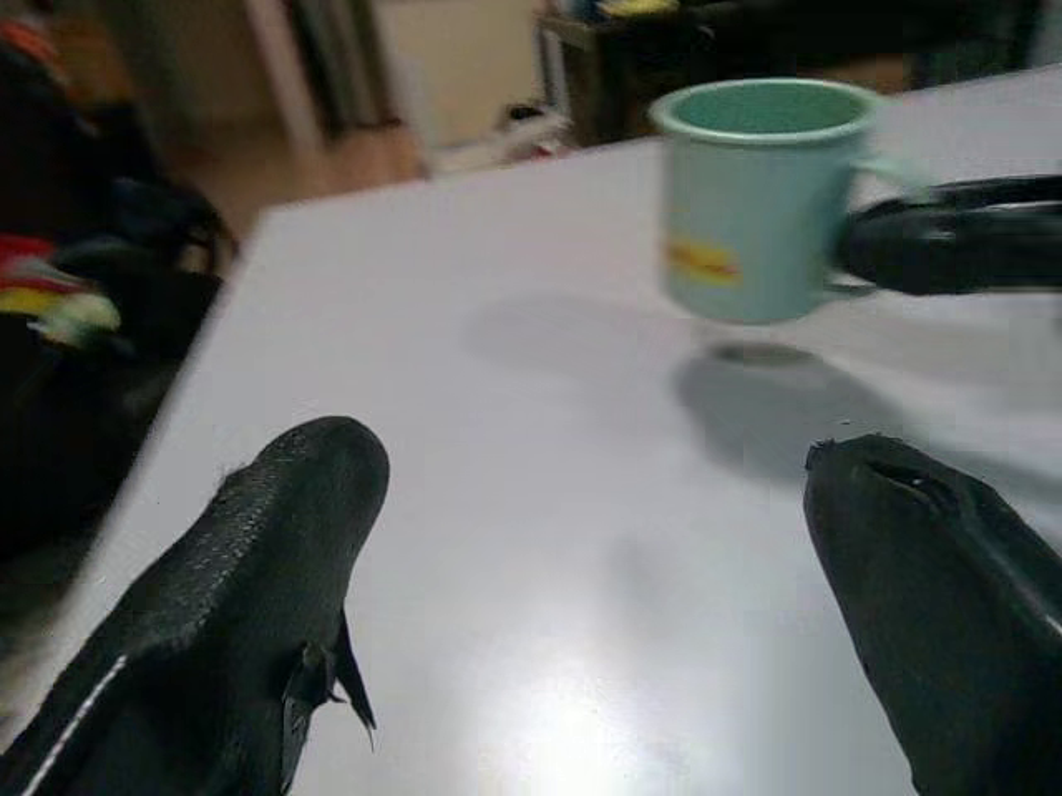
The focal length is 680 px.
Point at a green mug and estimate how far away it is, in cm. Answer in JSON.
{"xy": [765, 156], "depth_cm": 24.4}
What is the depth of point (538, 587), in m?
0.254
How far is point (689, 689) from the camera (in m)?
0.217
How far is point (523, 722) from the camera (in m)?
0.213
